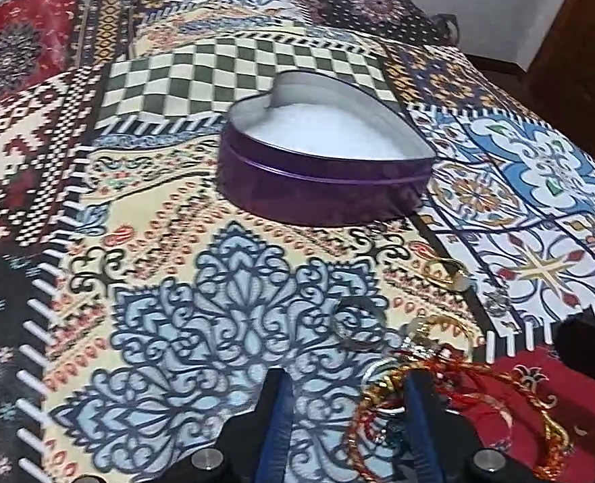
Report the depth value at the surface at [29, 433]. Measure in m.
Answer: Roughly 0.106 metres
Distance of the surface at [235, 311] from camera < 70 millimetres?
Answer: No
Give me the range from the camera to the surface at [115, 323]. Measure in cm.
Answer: Roughly 14.4 centimetres
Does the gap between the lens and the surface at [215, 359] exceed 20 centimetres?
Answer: No
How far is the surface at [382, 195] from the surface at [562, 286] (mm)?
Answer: Roughly 96 millimetres
